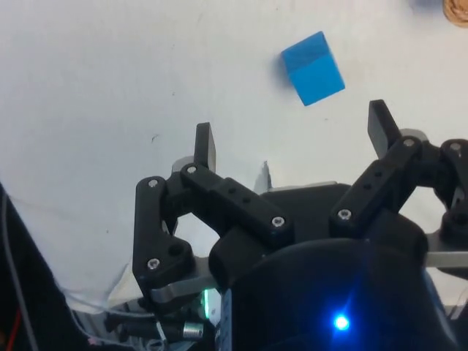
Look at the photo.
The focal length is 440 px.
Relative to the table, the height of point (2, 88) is 0.0 cm.
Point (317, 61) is 4.8 cm above the table.
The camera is 46.5 cm above the table.
